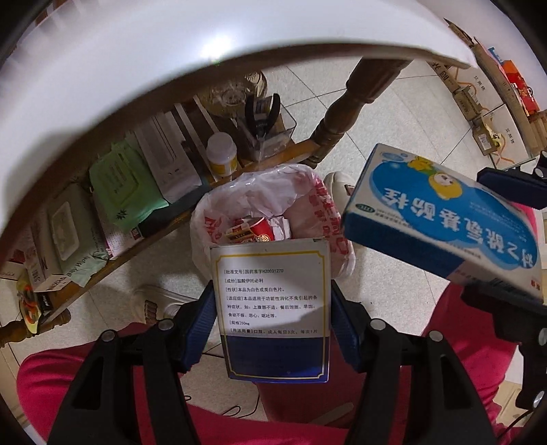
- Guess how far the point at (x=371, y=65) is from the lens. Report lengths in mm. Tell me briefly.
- It's about 192 mm away.
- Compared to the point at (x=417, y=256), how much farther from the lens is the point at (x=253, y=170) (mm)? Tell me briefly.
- Approximately 319 mm.
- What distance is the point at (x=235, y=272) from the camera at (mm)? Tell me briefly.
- 103 mm, roughly.
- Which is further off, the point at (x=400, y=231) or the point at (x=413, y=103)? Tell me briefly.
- Looks like the point at (x=413, y=103).
